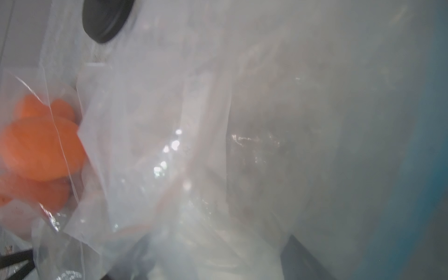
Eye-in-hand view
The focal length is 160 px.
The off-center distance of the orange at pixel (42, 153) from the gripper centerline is 8.2 inches to the left.
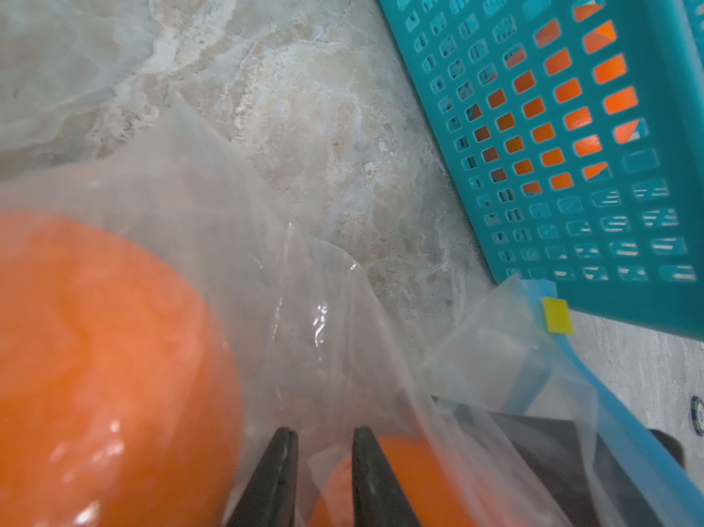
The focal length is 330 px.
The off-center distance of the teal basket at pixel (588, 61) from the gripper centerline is 3.6 inches to the right.
